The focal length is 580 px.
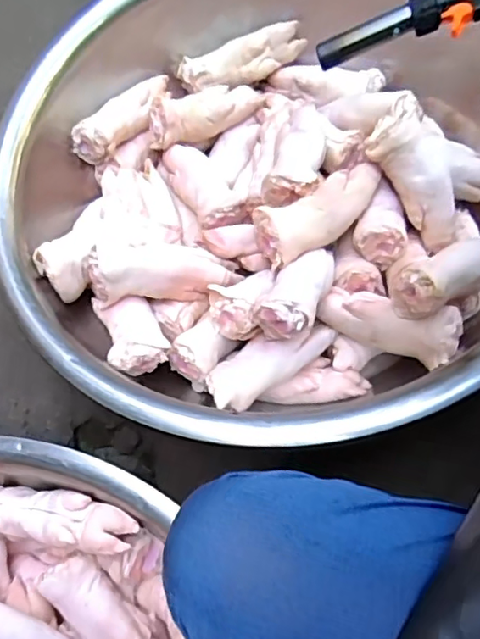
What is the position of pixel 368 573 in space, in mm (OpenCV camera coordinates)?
(71, 141, 311)

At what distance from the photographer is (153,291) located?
700 mm

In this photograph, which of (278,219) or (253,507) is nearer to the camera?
(253,507)

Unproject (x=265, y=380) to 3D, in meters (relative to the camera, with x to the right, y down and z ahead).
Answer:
(0.028, 0.076, 0.685)

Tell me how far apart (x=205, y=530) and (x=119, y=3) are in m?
0.764

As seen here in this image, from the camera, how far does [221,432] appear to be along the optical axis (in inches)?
22.53

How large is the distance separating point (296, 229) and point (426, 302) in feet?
0.564

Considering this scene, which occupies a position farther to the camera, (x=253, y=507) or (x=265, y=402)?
(x=265, y=402)

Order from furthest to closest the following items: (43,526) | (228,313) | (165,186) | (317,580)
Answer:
1. (165,186)
2. (228,313)
3. (43,526)
4. (317,580)

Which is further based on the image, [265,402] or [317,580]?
[265,402]

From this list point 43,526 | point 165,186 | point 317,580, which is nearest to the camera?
point 317,580

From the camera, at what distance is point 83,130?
0.832 m

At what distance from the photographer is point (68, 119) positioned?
0.871 meters

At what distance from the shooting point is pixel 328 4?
921mm

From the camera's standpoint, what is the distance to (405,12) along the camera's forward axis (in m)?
0.481

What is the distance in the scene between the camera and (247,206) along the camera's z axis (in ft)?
2.630

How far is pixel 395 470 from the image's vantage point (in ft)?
2.359

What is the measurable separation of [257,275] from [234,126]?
28.6 cm

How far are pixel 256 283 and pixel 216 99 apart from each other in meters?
0.321

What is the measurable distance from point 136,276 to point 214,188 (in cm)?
20.0

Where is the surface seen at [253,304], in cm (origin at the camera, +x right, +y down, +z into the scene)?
(1.5, -1.4, 68.6)

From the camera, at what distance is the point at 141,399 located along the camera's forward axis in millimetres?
603

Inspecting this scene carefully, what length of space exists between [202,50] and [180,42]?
3.7 centimetres
